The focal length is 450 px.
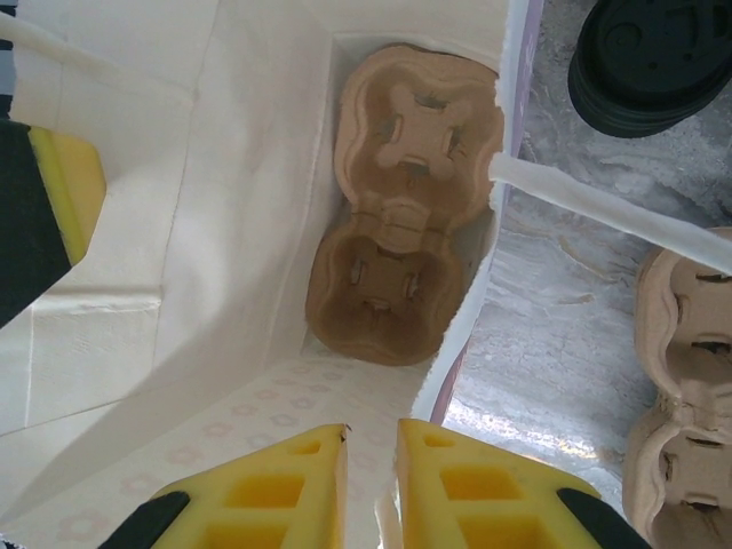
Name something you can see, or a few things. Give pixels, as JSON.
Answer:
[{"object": "carrier", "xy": [400, 206]}]

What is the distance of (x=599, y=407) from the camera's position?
33.5cm

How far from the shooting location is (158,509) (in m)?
0.060

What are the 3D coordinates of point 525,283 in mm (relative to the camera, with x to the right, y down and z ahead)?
(122, 6, 343)

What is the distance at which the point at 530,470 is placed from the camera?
0.226ft

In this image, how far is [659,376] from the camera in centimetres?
26.4

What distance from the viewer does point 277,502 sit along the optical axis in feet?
0.234

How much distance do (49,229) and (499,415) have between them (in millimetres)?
334

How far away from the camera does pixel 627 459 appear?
29.1 centimetres

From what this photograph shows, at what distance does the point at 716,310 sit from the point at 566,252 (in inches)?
3.89

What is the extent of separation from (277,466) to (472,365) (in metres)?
0.306

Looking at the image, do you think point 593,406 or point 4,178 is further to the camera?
point 593,406

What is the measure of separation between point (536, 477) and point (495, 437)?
1.044ft

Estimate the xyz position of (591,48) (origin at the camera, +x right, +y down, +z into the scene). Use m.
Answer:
(0.136, -0.137, 0.268)

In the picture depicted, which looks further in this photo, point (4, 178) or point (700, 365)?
point (700, 365)

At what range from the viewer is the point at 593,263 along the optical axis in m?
0.329

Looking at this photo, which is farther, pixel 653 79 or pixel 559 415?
pixel 559 415

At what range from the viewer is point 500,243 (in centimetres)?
34.6
